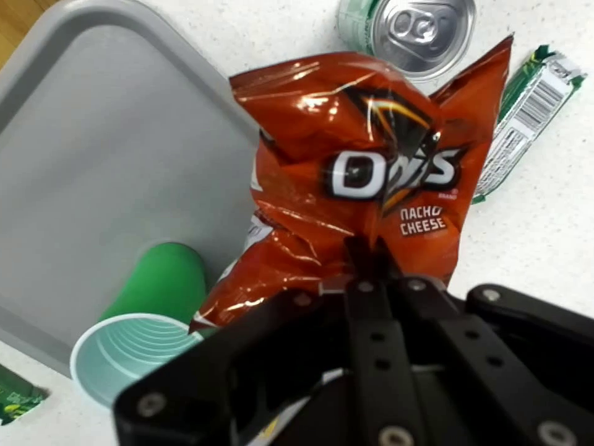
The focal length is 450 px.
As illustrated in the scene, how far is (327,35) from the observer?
1.066 feet

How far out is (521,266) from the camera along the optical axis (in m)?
0.440

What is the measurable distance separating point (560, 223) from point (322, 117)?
0.363 meters

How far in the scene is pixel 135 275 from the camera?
34.4 cm

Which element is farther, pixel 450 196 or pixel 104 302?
pixel 104 302

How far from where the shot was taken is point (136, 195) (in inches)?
14.25

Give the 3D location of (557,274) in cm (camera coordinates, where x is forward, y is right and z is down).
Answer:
(44.9, 25.4, 5.0)

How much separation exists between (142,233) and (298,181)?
0.853 feet

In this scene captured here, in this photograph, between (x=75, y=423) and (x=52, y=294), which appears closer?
(x=52, y=294)

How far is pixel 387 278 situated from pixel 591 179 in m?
0.361

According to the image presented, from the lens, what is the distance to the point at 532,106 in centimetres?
34.1

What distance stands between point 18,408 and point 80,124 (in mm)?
293

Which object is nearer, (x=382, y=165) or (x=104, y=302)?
(x=382, y=165)

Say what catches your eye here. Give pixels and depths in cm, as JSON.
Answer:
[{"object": "red bag", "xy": [360, 134], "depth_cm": 14.7}]

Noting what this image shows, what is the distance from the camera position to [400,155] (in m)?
0.154

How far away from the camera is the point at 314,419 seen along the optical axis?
0.082 m

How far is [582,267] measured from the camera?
1.470 feet

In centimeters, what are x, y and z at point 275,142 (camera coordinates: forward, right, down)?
(15.6, -0.8, -2.8)
